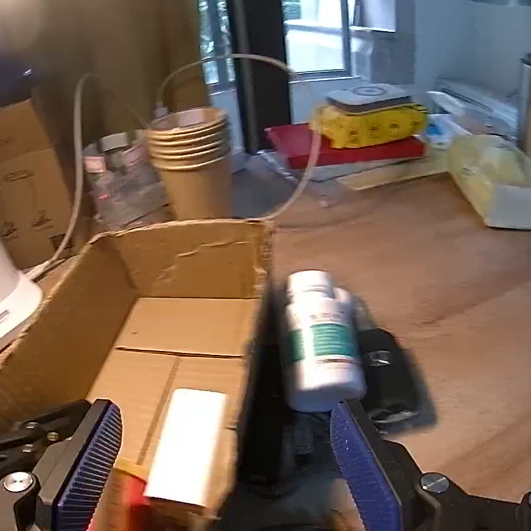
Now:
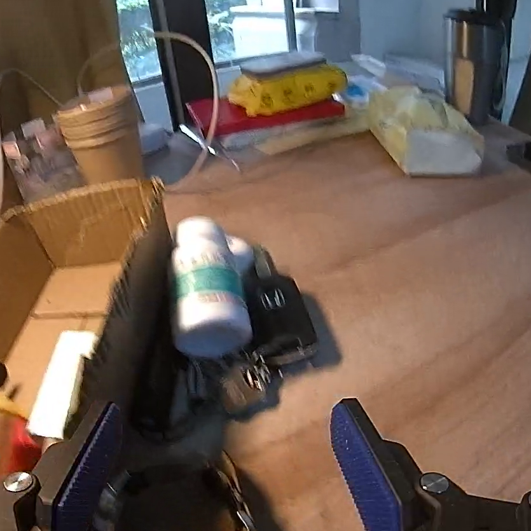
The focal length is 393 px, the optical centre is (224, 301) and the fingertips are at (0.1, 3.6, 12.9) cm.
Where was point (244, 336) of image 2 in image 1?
[357, 397]
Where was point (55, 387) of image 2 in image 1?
[176, 448]
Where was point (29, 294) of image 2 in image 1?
[113, 324]
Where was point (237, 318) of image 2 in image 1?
[355, 380]
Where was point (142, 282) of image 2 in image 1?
[257, 332]
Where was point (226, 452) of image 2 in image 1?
[336, 511]
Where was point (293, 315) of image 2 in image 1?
[397, 375]
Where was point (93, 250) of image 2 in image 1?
[187, 284]
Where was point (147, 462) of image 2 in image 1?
[258, 520]
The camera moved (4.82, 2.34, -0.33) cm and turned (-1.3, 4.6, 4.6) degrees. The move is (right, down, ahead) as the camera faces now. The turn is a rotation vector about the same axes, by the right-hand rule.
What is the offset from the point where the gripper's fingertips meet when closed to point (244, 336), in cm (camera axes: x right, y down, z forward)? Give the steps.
In image 1: (357, 397)
Lens distortion: too large to triangulate
Depth ≈ 20.8 cm
Right of the camera = (x - centre x) · depth / focal length = (244 - 224) · 20.8 / 393 = 1.1 cm
Down from the camera = (y - centre y) · depth / focal length = (336 - 301) · 20.8 / 393 = 1.9 cm
From the fingertips = (right, down, depth) - fingertips = (1.1, 1.9, 20.8) - (0.1, 3.6, 12.9) = (1.0, -1.7, 7.9) cm
If I closed now, would that point be between the fingertips? no
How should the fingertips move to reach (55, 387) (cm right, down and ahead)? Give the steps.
In image 1: (176, 448)
Lens distortion: too large to triangulate
Depth ≈ 16.6 cm
Right of the camera ≈ -7.8 cm
Down from the camera ≈ 4.0 cm
From the fingertips = (right, down, depth) - fingertips = (-7.8, 4.0, 16.6) - (0.1, 3.6, 12.9) = (-7.9, 0.4, 3.7) cm
If I closed now, would that point be between the fingertips? no
